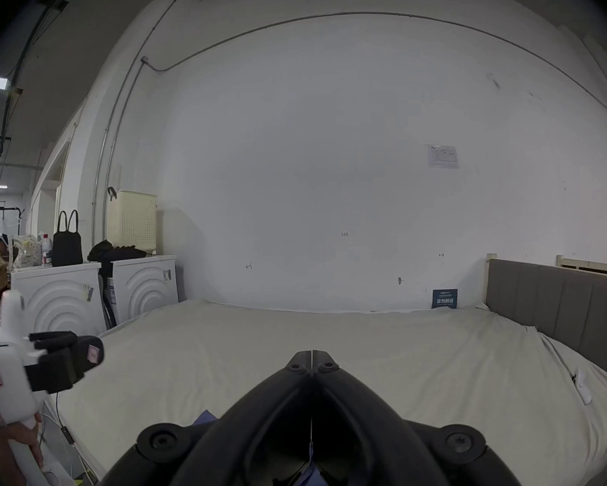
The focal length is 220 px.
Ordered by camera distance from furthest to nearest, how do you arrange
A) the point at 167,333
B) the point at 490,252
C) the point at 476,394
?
the point at 490,252 → the point at 167,333 → the point at 476,394

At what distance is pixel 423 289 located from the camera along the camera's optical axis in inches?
46.09

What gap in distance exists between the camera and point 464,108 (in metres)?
1.090

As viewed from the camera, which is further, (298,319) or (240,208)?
(240,208)

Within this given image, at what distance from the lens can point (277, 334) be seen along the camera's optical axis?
0.878m

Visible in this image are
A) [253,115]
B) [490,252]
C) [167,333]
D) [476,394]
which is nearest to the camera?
[476,394]

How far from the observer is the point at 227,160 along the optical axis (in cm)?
151.3

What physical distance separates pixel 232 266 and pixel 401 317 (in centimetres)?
114.2

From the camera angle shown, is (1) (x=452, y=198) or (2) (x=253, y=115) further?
(2) (x=253, y=115)

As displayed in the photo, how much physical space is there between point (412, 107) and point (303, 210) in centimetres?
106.4

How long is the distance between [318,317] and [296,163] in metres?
0.975

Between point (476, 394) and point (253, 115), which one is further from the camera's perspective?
point (253, 115)

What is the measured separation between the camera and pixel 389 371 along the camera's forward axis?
538mm

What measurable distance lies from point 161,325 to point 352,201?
1.276 meters

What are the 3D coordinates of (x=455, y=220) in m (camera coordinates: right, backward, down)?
(0.942, -1.130, -0.157)

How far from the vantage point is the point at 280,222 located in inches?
54.98

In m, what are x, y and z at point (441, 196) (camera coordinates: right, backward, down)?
(0.852, -1.155, -0.309)

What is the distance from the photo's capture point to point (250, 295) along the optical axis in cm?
143.7

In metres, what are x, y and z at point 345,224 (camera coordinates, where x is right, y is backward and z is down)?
(0.252, -1.298, -0.113)

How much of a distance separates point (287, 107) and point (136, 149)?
71.11 inches

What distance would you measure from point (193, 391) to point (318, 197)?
1193 mm

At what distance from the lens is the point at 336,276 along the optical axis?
1303mm

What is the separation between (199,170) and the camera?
62.21 inches
